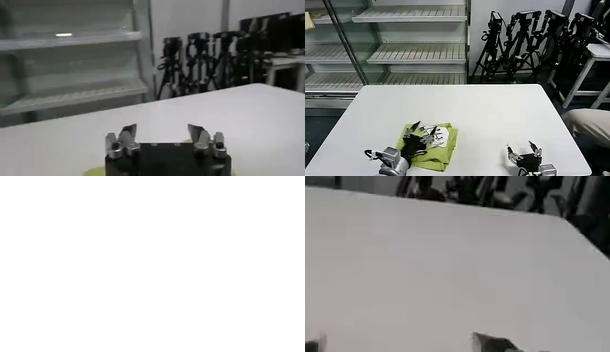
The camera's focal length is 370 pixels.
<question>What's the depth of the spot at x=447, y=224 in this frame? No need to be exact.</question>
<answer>58 cm</answer>
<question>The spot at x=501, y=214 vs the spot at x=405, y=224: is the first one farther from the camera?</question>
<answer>Yes</answer>
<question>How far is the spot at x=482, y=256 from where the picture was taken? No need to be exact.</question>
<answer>49 cm</answer>
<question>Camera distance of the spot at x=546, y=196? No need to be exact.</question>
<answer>151 cm</answer>
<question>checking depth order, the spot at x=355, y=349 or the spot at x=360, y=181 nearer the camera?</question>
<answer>The spot at x=355, y=349</answer>
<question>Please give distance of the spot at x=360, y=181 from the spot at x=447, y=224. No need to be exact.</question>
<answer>104 cm</answer>
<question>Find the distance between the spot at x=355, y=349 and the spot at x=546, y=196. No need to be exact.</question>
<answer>133 cm</answer>
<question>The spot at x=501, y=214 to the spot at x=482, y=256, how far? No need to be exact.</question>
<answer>20 cm</answer>
